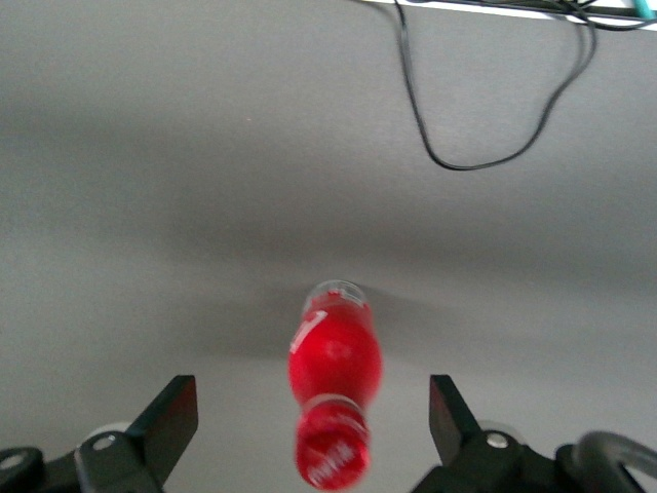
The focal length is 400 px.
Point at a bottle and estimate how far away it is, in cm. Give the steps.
Position in the image: (336, 367)
Edge pixels: (290, 385), (379, 385)
Apparent size = 379 - 290 = 89 px
True size ≈ 4.6 cm
Depth = focal length · true size / apparent size = 400 · 4.6 / 89 = 20.7 cm
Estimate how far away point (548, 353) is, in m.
0.321
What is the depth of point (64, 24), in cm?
29.2
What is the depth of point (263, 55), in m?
0.294
